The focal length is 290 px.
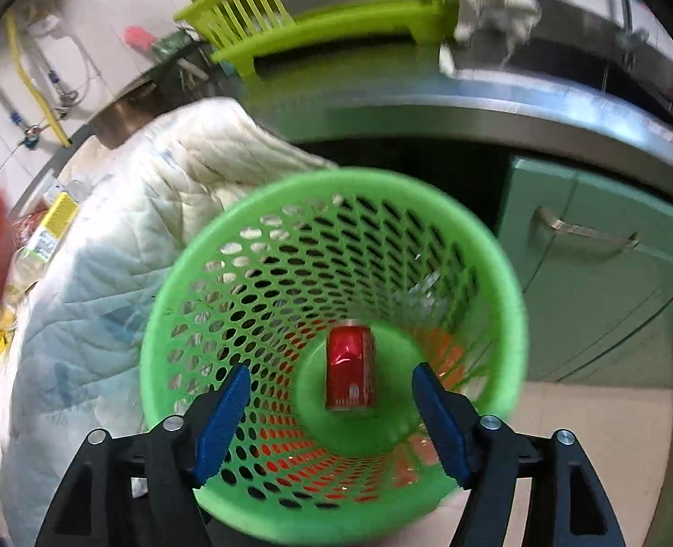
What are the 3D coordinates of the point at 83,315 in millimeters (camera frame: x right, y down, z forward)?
(-234, 34, 184)

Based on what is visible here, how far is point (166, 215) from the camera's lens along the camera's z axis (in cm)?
27.6

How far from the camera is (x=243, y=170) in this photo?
0.264m

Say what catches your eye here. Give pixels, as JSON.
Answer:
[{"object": "green bin", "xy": [182, 312]}, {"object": "red can", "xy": [349, 373]}]

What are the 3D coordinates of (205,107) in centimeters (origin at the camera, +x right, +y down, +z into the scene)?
(-15.5, -20.4, 27.6)

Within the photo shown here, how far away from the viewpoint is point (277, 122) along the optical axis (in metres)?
0.215

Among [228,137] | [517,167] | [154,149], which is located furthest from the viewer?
[154,149]

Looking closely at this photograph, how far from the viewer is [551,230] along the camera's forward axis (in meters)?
0.212

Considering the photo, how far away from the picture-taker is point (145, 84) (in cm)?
39.0

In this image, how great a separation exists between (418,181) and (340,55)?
0.234 meters

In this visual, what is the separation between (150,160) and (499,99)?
337mm

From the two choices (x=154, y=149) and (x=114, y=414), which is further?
(x=154, y=149)

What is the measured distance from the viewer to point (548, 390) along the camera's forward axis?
0.517m

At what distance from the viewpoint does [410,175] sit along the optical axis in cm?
24.2

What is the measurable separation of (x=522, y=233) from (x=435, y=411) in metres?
0.228

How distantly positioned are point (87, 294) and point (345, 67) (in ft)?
1.161

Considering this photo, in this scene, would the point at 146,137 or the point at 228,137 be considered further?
the point at 146,137

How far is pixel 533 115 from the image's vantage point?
5.65 inches
